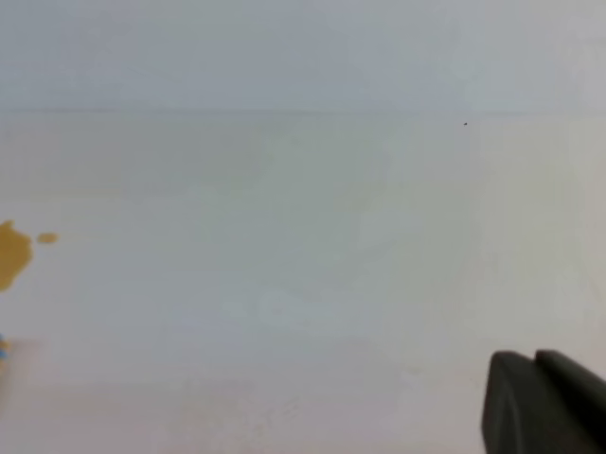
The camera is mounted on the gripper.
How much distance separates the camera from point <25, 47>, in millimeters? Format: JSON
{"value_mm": 492}
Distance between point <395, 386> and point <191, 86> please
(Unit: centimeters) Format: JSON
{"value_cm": 38.3}
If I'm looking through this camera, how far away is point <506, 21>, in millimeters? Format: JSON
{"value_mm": 492}
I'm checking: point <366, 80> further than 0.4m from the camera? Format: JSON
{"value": true}
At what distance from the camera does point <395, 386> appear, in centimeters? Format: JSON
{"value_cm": 28.3}
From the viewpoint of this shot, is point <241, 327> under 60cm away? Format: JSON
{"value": true}
